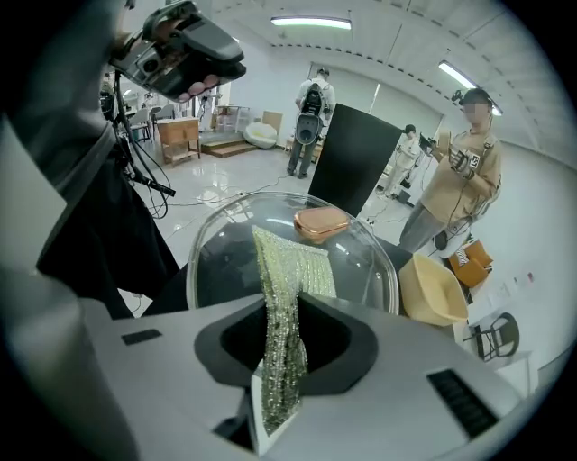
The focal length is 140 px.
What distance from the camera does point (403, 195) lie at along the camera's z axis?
2.927m

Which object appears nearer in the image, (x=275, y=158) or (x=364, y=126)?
(x=364, y=126)

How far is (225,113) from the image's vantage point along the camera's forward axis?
2995mm

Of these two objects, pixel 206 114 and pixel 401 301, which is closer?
pixel 401 301

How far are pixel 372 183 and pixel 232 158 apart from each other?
2636 millimetres

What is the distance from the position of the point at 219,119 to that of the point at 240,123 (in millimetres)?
620

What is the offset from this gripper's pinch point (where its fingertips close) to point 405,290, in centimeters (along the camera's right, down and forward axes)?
(19.7, 5.0, 6.2)

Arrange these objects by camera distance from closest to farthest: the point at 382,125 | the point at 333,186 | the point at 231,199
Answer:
the point at 382,125 → the point at 333,186 → the point at 231,199

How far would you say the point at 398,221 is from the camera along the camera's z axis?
212.6 cm

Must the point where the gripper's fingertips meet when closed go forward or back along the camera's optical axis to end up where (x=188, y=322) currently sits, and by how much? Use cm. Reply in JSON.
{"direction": "back", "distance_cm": 5.4}

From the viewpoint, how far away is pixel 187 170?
179.2 cm

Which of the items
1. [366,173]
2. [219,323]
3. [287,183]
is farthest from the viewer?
[287,183]

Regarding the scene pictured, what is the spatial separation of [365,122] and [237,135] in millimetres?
3798

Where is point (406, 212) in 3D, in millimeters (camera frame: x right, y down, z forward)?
(2805, -361, 2631)

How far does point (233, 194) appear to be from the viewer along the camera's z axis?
159.6 cm

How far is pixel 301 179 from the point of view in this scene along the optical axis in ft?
7.891

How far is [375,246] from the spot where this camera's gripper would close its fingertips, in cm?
19.1

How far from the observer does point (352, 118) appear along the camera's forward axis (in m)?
0.527

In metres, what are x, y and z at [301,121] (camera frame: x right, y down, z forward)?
(0.200, -1.656, 1.790)

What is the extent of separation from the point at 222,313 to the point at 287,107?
449.0 cm

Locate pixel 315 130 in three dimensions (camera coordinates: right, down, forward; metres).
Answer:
(0.413, -1.524, 1.838)

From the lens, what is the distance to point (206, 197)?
56.66 inches

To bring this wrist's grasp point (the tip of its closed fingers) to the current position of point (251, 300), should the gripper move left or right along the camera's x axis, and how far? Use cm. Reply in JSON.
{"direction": "left", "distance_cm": 1.9}

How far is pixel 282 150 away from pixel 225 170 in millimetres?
2184

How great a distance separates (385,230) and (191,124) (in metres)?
3.569

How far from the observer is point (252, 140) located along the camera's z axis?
308.5 centimetres
